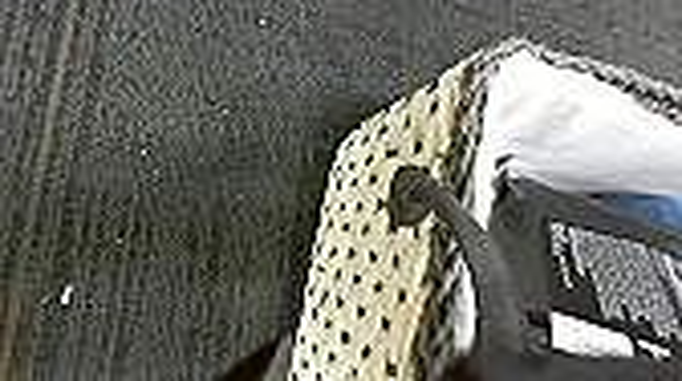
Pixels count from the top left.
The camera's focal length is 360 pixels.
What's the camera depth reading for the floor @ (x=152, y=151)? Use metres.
About 0.264 m.
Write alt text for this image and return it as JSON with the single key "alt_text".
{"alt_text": "Close-up of a cream, dark-dotted container with a white lining and a black item inside, on a dark textured surface"}
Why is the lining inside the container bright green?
The lining is white, not bright green.
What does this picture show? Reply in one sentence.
It shows the corner of a cream container dotted with dark spots and lined in white, holding a dark object with a printed label, against a dark, textured surface.
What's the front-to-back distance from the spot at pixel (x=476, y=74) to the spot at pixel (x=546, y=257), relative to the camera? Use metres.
About 0.028 m.
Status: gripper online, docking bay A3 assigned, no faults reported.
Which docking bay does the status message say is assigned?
The assigned docking bay is A3.
